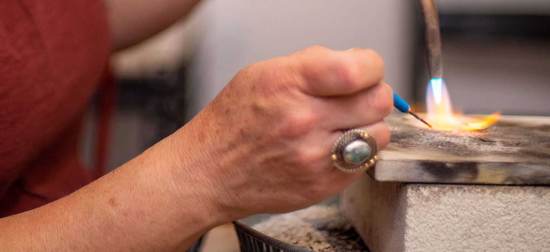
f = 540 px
Operator: I need the actual distance from the soldering pick at pixel (405, 108) to the jewelry piece at pixel (355, 151), not the on-screen one. (Unit: centimetres) Answer in JSON.
Robot: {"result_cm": 7.3}
Operator: Compare the spot at (25, 49) with the jewelry piece: which one is closer to the camera? Answer in JSON.
Robot: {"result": "jewelry piece"}
Operator: How far away from the viewer does the soldering pick sit? (Unit: centimetres) Answer in JSON.
Robot: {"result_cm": 31.6}
